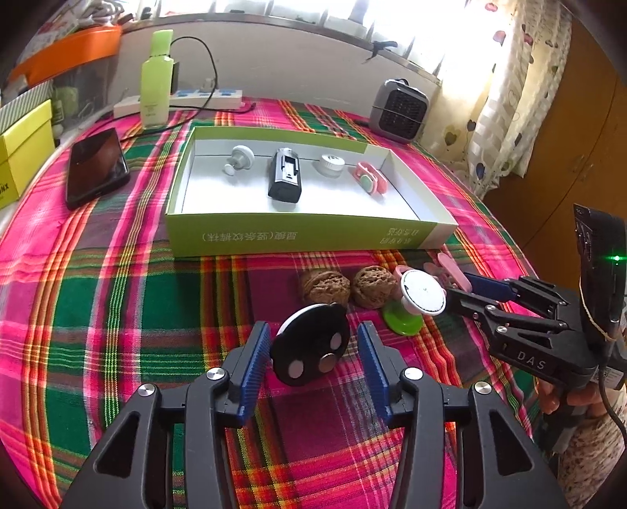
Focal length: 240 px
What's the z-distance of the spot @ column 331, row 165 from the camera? approx. 9.4 inches
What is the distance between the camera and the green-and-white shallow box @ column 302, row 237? approx. 6.2 inches
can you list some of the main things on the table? phone, green bottle, shallow box, walnuts, small gadgets
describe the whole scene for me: a table with a bright plaid cloth holds a shallow white and green box with a few small items in it, with two walnuts and some other bits in front. a black gripper with blue-edged fingers is around a round black item with pale spots, and a second gripper is held by a hand on the right. a phone, a green bottle and a small grey appliance sit further back, near a window with a patterned curtain.
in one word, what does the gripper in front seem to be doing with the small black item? grasping
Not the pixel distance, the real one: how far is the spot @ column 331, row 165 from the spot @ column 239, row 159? approx. 3.8 inches
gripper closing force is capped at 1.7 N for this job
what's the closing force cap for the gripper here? 1.7 N
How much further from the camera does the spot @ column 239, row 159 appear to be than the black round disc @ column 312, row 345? approx. 3.9 inches
